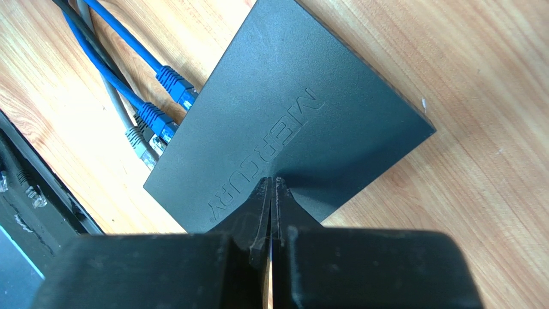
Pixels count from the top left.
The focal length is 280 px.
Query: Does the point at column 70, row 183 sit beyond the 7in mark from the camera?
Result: Yep
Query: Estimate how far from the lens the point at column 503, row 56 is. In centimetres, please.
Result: Looks like 12.1cm.
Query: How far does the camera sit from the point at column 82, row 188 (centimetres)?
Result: 27.1cm from the camera.
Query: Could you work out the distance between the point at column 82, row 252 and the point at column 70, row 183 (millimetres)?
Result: About 302mm.
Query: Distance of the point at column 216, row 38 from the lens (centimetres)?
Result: 16.8cm.
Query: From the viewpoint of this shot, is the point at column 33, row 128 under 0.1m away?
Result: Nope
